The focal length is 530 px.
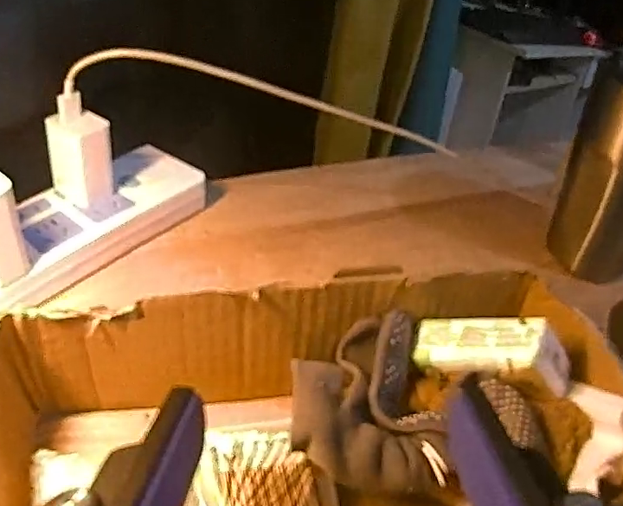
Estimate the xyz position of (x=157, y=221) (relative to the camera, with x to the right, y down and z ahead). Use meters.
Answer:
(-0.105, -0.022, 0.351)

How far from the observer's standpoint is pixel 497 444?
93mm

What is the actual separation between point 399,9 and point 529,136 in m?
0.793

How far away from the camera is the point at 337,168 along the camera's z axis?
0.460 meters

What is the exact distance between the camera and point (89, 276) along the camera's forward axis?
0.315 m

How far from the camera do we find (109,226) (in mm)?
318

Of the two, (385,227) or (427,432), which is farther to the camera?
(385,227)

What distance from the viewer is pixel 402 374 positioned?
0.763ft

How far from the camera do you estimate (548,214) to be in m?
0.440

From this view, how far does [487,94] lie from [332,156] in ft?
1.366

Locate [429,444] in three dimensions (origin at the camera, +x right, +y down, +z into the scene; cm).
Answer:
(4.7, 7.7, 20.0)

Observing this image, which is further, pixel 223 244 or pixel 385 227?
pixel 385 227

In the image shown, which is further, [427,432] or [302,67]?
[302,67]

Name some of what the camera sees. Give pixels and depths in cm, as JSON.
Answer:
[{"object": "cardboard box", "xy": [119, 334], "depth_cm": 21.3}]

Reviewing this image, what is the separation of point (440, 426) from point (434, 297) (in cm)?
6.9

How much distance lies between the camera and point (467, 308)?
0.258m

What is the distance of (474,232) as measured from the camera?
1.321ft

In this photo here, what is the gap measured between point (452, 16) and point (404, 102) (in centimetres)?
20.2
